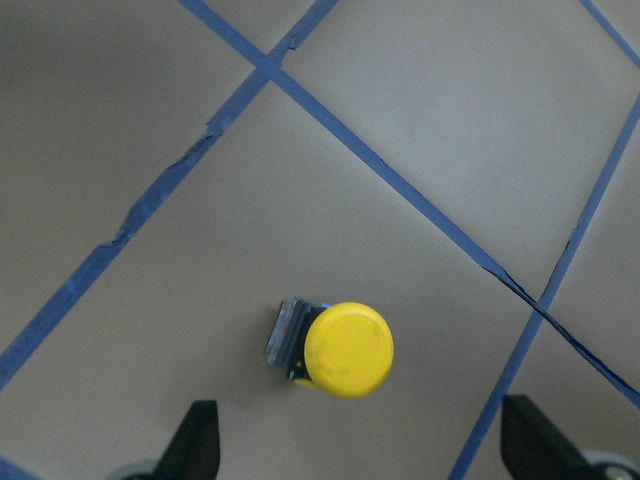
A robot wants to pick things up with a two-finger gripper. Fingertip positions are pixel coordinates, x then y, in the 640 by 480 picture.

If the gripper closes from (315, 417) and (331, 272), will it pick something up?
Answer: Yes

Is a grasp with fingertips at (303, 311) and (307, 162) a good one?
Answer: No

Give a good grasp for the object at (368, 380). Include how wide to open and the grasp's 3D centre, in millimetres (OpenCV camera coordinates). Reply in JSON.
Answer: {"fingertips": [[308, 411], [344, 280]], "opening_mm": 60, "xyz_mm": [2, 47, 209]}

